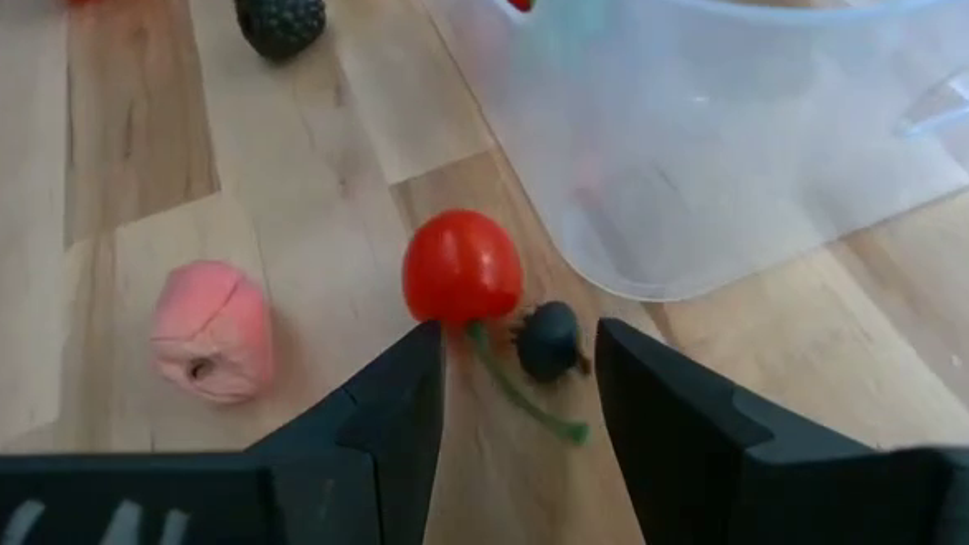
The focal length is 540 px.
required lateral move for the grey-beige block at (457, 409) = Not found
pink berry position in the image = (212, 331)
